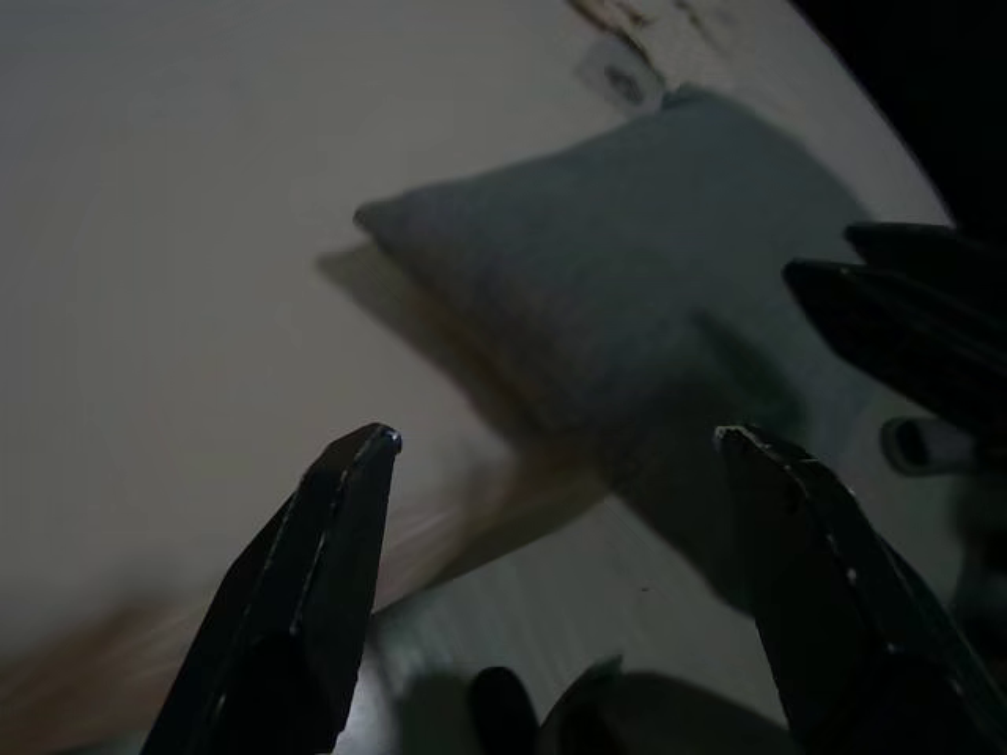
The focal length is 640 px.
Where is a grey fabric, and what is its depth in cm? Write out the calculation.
Pixel: (609, 266)
Endpoints: (536, 159), (839, 441)
Apparent span = √((839 − 536)² + (441 − 159)²) = 414 px
Actual span ≈ 22.6 cm
Depth = focal length × actual span ÷ apparent span = 640 × 22.6 ÷ 414 = 34.9 cm
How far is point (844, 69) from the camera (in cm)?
90.8
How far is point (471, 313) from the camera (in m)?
0.356
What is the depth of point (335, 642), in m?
0.077
